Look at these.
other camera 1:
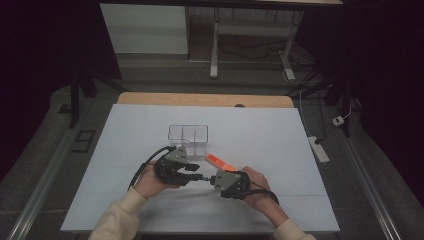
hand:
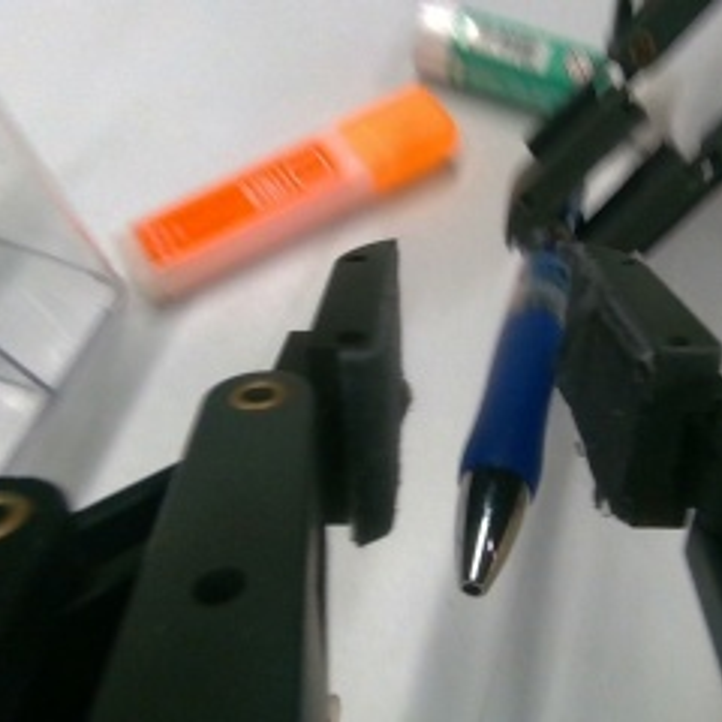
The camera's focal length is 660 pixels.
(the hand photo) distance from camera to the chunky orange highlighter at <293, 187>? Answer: 206 mm
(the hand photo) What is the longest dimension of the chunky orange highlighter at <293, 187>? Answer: 113 mm
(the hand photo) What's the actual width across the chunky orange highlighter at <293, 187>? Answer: 26 mm
